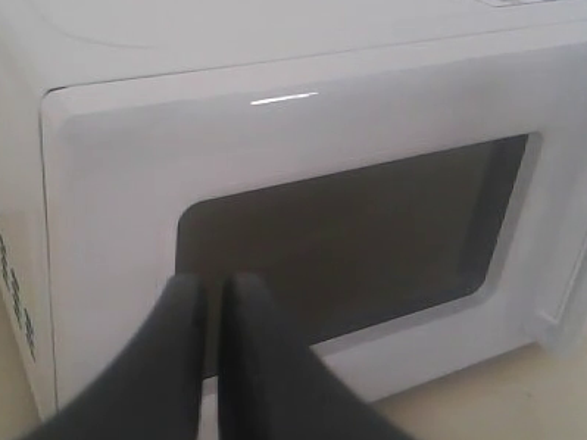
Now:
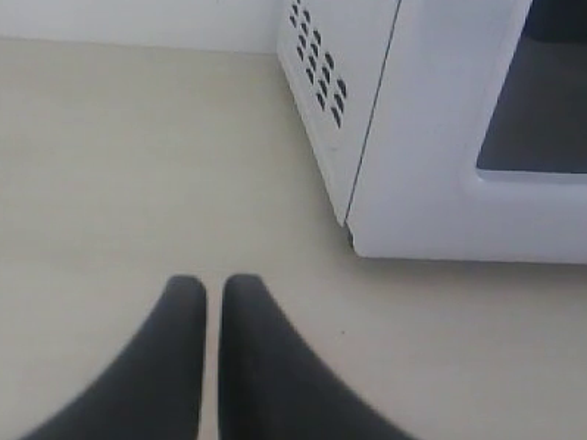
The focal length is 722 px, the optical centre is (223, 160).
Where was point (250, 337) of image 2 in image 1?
on the gripper
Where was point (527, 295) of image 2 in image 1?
out of view
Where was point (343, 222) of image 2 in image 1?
out of view
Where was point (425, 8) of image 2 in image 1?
[73, 289]
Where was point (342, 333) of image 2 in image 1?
out of view
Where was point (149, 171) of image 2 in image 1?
out of view
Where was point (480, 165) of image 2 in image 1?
hidden
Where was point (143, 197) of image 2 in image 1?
out of view
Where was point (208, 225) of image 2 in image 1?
out of view
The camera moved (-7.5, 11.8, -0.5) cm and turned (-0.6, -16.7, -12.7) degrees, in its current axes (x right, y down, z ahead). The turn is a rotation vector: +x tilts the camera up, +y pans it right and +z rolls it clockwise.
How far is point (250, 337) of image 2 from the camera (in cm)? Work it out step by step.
In image 1: it moves with the camera, so can't triangulate
Estimated depth: about 9.2 cm
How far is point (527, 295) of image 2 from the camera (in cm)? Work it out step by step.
In image 1: out of view, so can't triangulate
Estimated depth: about 42.0 cm
